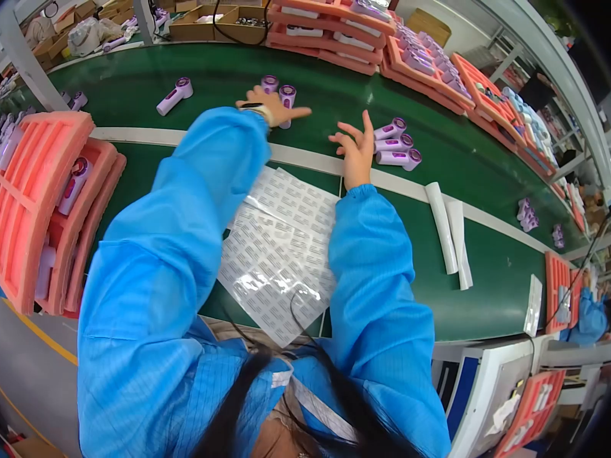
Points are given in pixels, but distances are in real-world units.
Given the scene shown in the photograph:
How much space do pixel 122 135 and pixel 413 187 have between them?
65.6cm

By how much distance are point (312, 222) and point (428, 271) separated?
10.37 inches

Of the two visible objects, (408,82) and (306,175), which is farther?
(408,82)

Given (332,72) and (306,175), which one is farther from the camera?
(332,72)

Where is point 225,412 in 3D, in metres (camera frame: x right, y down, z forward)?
(-0.055, 0.136, 0.127)

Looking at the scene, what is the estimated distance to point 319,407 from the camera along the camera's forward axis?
182mm

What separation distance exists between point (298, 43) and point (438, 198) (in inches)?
21.05

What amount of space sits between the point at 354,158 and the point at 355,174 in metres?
0.028

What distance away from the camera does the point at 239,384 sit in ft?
0.515

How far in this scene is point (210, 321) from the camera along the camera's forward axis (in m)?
0.437

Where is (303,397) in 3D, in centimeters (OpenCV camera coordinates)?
(0.3, 17.7, 20.2)

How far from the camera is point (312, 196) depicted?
0.409 metres

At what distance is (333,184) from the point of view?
17.36 inches

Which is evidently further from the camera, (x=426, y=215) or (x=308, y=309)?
(x=426, y=215)

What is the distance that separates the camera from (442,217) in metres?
0.442

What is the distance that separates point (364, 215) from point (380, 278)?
99 millimetres

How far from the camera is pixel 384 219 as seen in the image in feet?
1.222

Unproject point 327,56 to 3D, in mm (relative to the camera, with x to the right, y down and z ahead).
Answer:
(76, -487, 534)

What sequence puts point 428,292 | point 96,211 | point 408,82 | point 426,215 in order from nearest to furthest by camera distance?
point 96,211, point 428,292, point 426,215, point 408,82

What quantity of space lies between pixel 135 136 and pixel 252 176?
31.4 cm

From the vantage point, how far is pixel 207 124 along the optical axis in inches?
11.80

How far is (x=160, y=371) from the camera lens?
0.126 meters

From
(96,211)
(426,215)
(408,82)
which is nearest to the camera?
(96,211)
